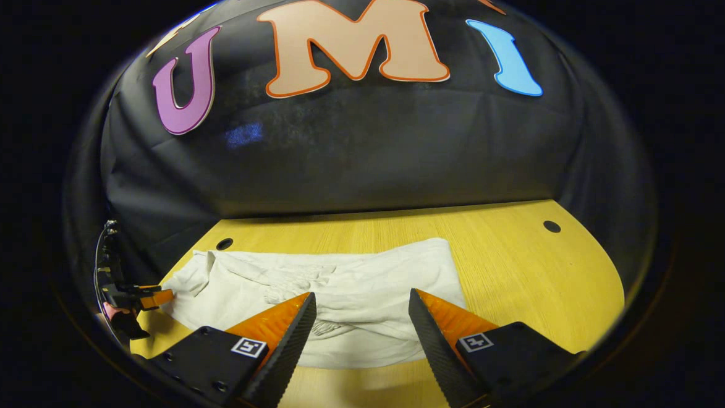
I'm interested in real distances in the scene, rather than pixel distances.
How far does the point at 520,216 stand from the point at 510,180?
0.352ft

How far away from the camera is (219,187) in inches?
15.53

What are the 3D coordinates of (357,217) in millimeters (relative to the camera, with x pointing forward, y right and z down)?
(462, -11, 37)

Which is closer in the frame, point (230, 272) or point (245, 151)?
point (230, 272)

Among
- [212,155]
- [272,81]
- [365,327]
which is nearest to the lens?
[365,327]

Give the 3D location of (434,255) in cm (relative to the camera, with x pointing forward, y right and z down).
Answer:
(26.8, 10.5, 8.4)

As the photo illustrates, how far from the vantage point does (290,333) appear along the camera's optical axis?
81 mm

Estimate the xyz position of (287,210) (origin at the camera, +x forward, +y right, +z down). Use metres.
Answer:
(0.452, -0.179, 0.016)

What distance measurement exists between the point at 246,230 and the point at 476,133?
58.7cm

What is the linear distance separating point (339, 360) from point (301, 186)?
36.1 cm

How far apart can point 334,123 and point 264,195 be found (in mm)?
239

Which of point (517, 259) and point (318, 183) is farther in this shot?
point (318, 183)

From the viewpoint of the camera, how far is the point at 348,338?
0.595 ft

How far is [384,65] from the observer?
10.55 inches

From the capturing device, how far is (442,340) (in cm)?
7.1

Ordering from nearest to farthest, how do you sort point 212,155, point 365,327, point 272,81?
point 365,327 → point 272,81 → point 212,155

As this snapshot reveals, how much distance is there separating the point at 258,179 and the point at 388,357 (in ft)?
1.416

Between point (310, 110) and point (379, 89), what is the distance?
0.422 feet

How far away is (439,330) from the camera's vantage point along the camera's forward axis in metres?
0.081

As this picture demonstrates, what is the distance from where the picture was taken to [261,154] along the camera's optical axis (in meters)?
0.355

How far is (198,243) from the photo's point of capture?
396 millimetres

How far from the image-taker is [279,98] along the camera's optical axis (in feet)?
0.953

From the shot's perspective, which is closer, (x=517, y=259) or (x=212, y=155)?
(x=517, y=259)
